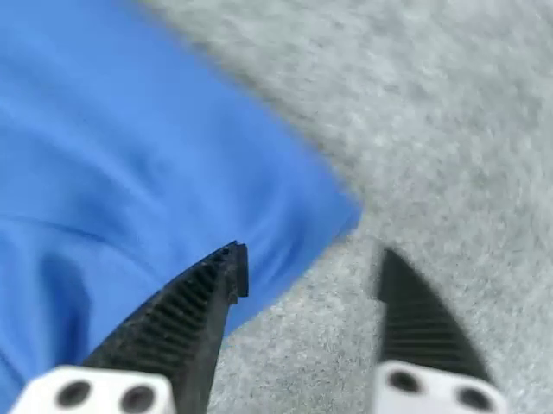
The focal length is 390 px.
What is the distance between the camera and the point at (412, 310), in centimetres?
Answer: 9.7 centimetres
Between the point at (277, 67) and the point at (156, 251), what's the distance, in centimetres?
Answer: 9.4 centimetres
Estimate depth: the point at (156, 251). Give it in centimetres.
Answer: 17.2 centimetres
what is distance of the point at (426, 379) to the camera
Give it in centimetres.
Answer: 7.4 centimetres
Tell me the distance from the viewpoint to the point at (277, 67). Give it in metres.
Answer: 0.164 metres
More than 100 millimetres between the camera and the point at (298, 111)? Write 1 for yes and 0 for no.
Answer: 1
